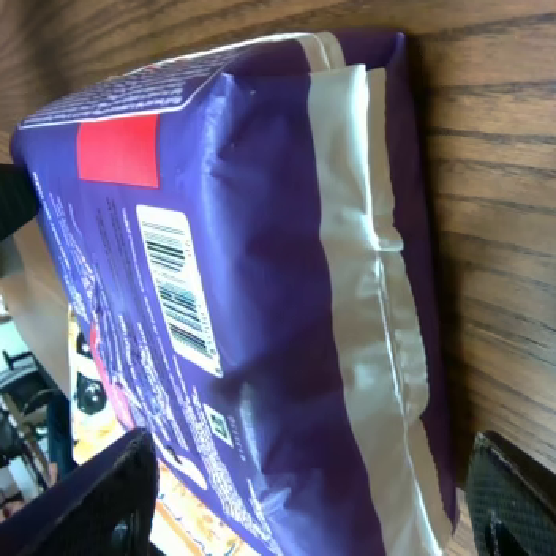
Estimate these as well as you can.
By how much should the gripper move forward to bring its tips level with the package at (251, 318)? Roughly 7 millimetres ahead of the tips.
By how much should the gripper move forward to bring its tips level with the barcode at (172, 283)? Roughly 19 millimetres ahead of the tips.
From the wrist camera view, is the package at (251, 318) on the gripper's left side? yes
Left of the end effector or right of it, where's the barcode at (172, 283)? Going by the photo, left.
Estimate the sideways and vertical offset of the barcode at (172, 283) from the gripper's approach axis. Go 27 millimetres to the left and 26 millimetres up.
